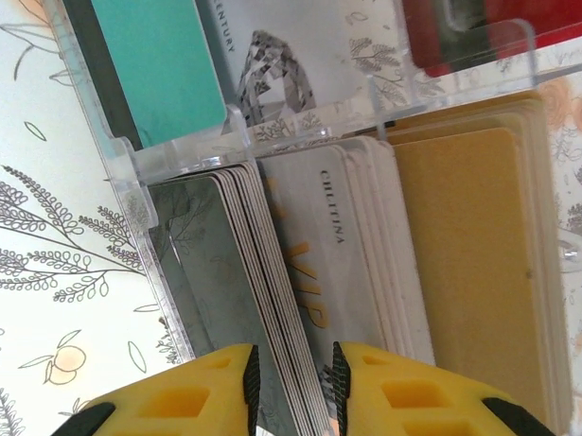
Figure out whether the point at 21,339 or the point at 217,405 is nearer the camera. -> The point at 217,405.
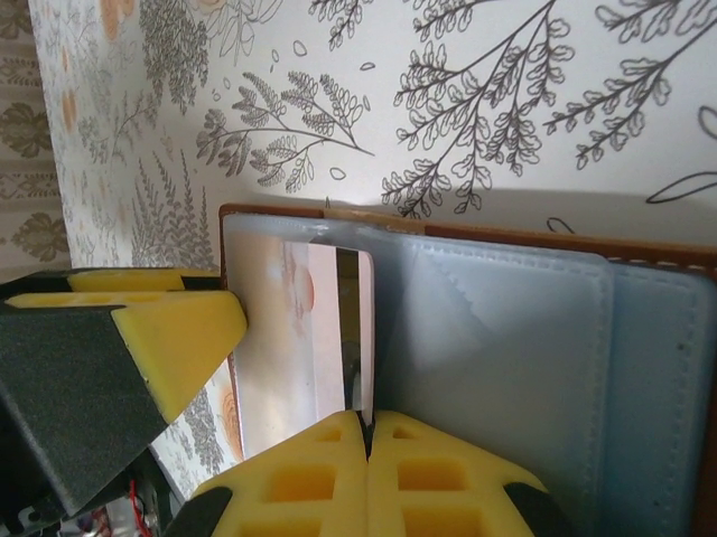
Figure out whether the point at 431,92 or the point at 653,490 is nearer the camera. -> The point at 653,490.
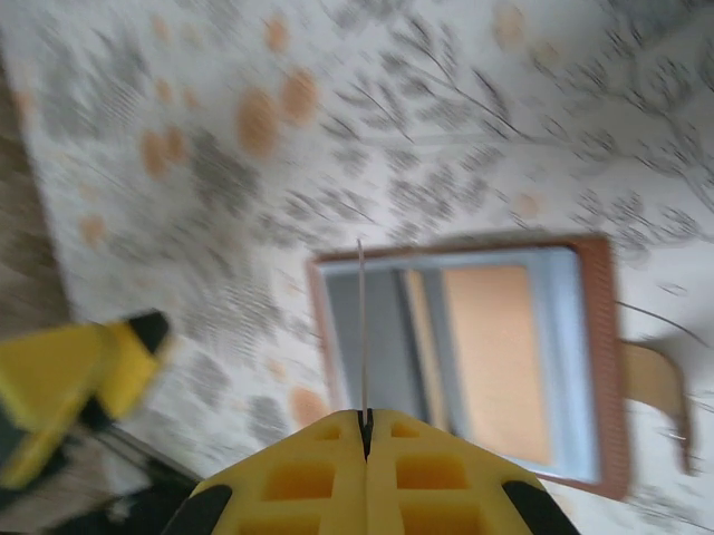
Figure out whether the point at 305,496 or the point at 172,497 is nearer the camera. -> The point at 305,496.
